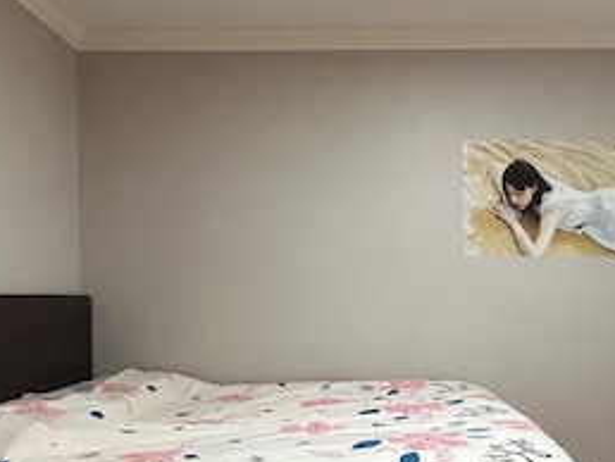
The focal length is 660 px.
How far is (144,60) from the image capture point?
11.7 feet

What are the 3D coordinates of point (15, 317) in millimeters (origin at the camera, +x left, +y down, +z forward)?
(1090, 345, 2665)

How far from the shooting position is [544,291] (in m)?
3.26

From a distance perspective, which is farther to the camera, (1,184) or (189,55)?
(189,55)

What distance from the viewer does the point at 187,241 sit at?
11.4 feet

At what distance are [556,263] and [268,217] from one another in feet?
4.92

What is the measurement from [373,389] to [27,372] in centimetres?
141

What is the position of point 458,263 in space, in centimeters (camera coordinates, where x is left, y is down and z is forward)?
(-79, 17, 333)

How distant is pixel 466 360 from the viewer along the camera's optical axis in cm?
329

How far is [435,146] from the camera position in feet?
11.1

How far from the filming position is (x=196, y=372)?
341cm

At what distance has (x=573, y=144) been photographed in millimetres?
3319

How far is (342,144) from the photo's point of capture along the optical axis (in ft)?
11.3

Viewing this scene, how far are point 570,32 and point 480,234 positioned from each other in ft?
3.69

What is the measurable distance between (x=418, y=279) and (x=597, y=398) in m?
1.12

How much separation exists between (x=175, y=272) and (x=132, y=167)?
574mm

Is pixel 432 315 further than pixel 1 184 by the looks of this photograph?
Yes

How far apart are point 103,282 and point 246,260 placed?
72cm

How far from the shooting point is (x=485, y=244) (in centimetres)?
332

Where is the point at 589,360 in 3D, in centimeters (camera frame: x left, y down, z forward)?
(-147, 67, 322)

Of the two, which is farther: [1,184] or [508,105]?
[508,105]
